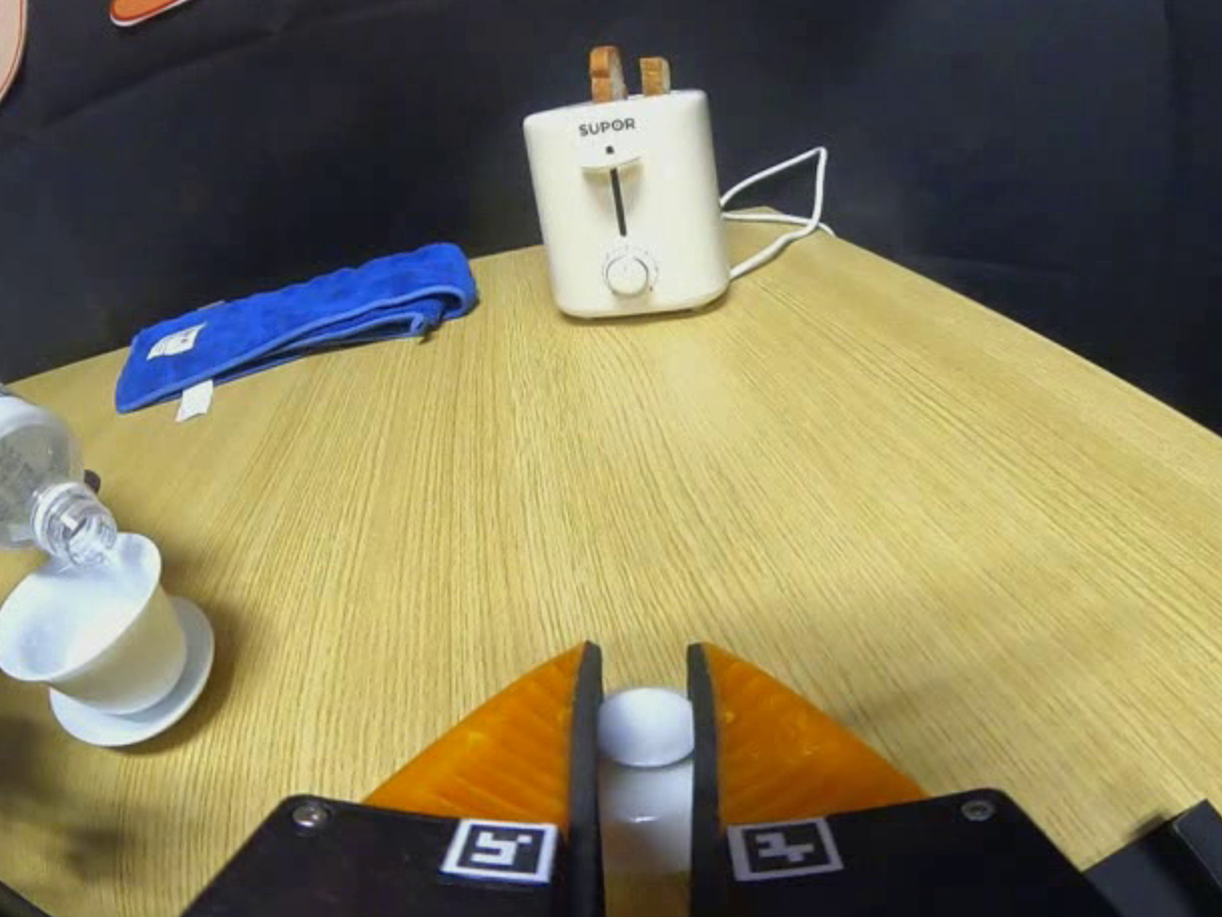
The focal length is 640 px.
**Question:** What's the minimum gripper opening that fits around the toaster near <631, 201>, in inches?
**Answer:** 4.9in, roughly.

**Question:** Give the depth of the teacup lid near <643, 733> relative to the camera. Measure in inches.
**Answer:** It's 4.3in away.

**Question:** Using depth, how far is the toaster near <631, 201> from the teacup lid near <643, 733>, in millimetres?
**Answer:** 366mm

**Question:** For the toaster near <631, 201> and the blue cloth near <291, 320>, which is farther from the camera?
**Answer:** The blue cloth, I'd say.

